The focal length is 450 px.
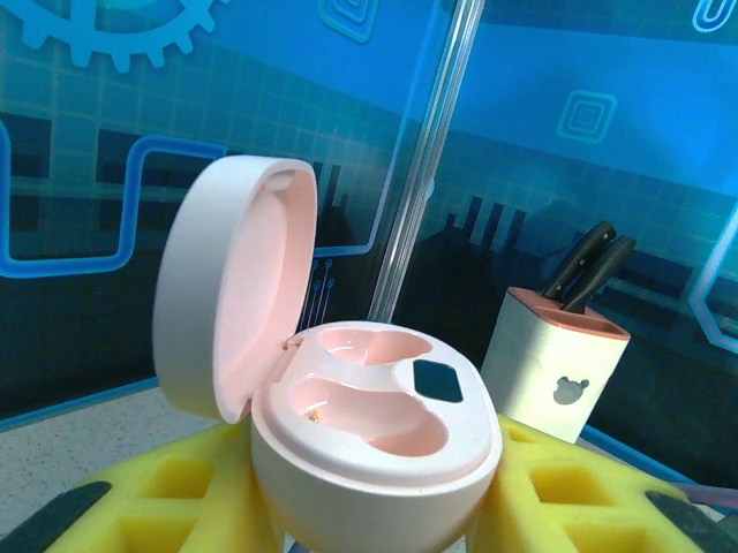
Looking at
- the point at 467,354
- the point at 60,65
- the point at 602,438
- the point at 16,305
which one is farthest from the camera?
the point at 467,354

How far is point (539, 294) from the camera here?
633mm

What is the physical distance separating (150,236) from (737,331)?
793 millimetres

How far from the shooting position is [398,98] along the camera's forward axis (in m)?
0.774

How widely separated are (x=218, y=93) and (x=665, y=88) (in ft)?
2.076

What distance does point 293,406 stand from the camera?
70 millimetres

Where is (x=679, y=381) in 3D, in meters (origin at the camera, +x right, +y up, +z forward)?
(0.472, -0.161, 0.674)

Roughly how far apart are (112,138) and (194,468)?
47.3cm

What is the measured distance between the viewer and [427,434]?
0.069 metres

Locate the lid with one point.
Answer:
[236, 289]

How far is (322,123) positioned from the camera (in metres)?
0.658

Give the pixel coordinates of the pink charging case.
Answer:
[375, 442]

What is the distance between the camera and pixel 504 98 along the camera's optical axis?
0.790 metres

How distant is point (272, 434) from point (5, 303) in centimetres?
49.2

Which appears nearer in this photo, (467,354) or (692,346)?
(692,346)

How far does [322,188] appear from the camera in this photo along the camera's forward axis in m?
0.713

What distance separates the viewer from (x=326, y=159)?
2.279 ft

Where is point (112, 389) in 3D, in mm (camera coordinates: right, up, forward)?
(-310, -138, 539)

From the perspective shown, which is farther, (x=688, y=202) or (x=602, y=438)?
(x=602, y=438)
